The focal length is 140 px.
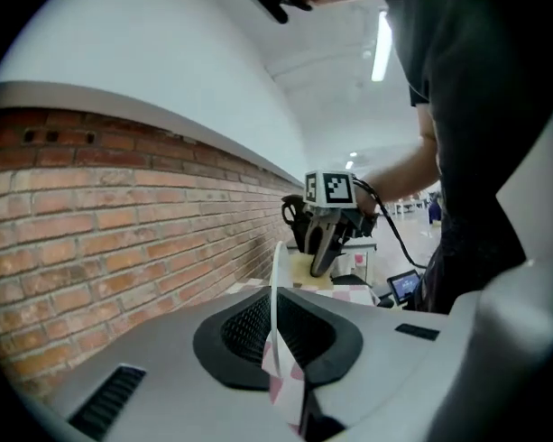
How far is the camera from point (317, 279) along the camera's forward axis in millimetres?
234

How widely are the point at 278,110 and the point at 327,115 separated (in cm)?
197.1

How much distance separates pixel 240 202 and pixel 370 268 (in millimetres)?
1155

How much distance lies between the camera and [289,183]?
170.1 centimetres

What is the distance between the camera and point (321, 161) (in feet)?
8.82

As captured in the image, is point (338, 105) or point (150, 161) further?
point (338, 105)

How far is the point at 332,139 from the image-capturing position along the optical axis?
2.53 meters

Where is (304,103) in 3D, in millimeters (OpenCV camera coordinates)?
(558, -2264, 2103)

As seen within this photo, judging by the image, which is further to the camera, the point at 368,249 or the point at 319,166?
the point at 319,166

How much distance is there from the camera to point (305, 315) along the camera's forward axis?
72 millimetres

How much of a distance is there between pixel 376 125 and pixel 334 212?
339.0 centimetres

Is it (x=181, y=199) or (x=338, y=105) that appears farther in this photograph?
(x=338, y=105)

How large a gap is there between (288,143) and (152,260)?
1.54 m

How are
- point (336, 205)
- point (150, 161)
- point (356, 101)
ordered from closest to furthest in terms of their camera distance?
point (336, 205) < point (150, 161) < point (356, 101)

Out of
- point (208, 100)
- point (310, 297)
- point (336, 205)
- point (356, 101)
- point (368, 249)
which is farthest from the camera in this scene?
point (356, 101)

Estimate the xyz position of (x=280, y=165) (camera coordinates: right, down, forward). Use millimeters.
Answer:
(30, -443, 1037)

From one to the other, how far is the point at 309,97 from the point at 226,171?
254.0cm

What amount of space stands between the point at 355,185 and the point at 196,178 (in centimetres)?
56.0

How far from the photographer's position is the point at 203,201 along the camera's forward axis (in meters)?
0.53

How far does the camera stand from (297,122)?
2330mm

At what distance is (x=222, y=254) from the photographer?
0.59 m

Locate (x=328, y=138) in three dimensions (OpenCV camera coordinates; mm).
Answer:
(1135, -1767, 2561)

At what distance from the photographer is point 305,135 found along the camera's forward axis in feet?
8.91
